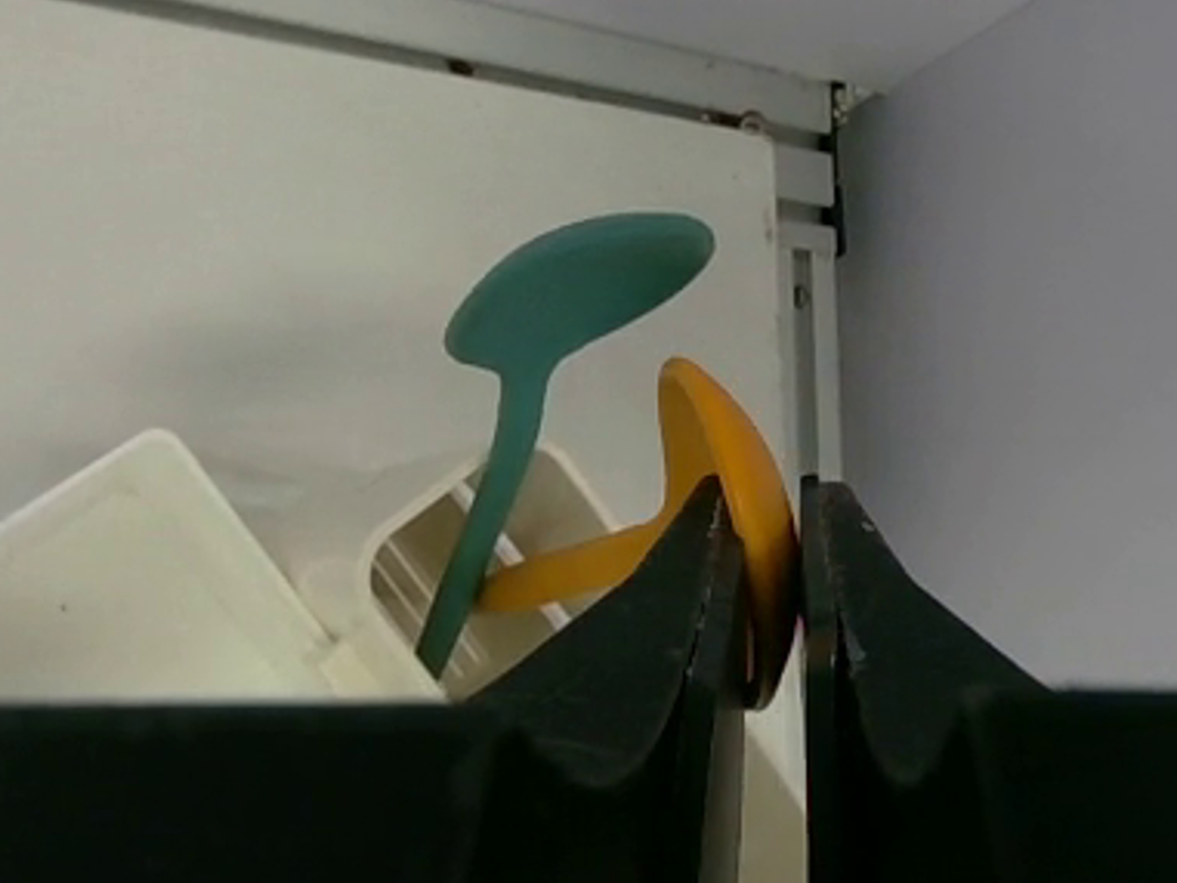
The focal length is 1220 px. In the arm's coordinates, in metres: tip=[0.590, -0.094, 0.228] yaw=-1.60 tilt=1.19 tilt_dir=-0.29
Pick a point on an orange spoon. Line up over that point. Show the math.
Orange spoon: at (724, 424)
Where the gripper would land: (341, 592)
Offset right in the picture ~ -0.009 m, ignoring height (the point only appears right of the landing spot because of the viewpoint)
Offset up in the picture ~ 0.008 m
Picture right, in the arm's axes = (cos(yaw), sin(yaw)) = (cos(-1.60), sin(-1.60)) = (-0.029, -1.000)
Picture up, in the arm's axes = (-sin(yaw), cos(yaw)) = (1.000, -0.029)
Move = offset right * picture right + offset up * picture up = -0.009 * (-0.029, -1.000) + 0.008 * (1.000, -0.029) = (0.008, 0.009) m
Goal = tip + move = (0.590, -0.094) + (0.008, 0.009) = (0.598, -0.085) m
Length of the move = sqrt(0.008**2 + 0.009**2) = 0.012 m
Already lined up (within 0.02 m)? 0.012 < 0.02, so yes
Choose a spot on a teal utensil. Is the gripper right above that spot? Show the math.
Teal utensil: at (566, 291)
Where the gripper would land: (341, 592)
Offset right in the picture ~ -0.013 m, ignoring height (the point only appears right of the landing spot because of the viewpoint)
Offset up in the picture ~ 0.035 m
Picture right, in the arm's axes = (cos(yaw), sin(yaw)) = (cos(-1.60), sin(-1.60)) = (-0.029, -1.000)
Picture up, in the arm's axes = (-sin(yaw), cos(yaw)) = (1.000, -0.029)
Move = offset right * picture right + offset up * picture up = -0.013 * (-0.029, -1.000) + 0.035 * (1.000, -0.029) = (0.035, 0.012) m
Goal = tip + move = (0.590, -0.094) + (0.035, 0.012) = (0.625, -0.082) m
Length of the move = sqrt(0.035**2 + 0.012**2) = 0.037 m
Lined up (within 0.02 m)? 0.037 >= 0.02, so no
